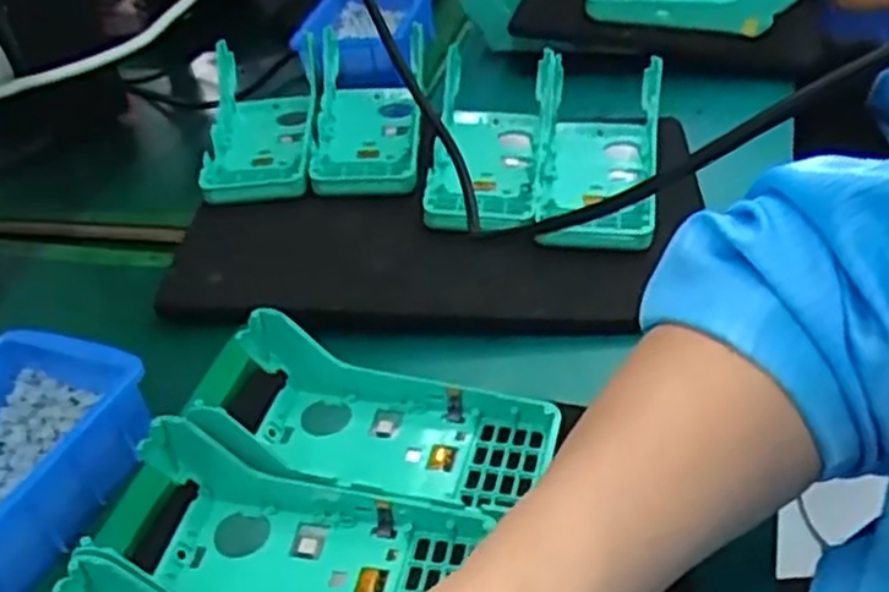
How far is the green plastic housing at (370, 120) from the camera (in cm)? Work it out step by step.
Edges: (415, 24), (405, 194)
True size ~ 12.6 cm
Apparent size = sqrt((415 - 405)**2 + (194 - 24)**2) = 170 px
Focal length ~ 890 px
Depth = focal length * true size / apparent size = 890 * 12.6 / 170 = 66.0 cm
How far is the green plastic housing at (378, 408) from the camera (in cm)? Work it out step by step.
Edges: (234, 336), (554, 445)
True size ~ 16.7 cm
Apparent size = sqrt((554 - 234)**2 + (445 - 336)**2) = 338 px
Depth = focal length * true size / apparent size = 890 * 16.7 / 338 = 44.0 cm
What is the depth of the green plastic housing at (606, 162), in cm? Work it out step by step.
Edges: (559, 54), (551, 247)
True size ~ 13.1 cm
Apparent size = sqrt((559 - 551)**2 + (247 - 54)**2) = 193 px
Depth = focal length * true size / apparent size = 890 * 13.1 / 193 = 60.4 cm
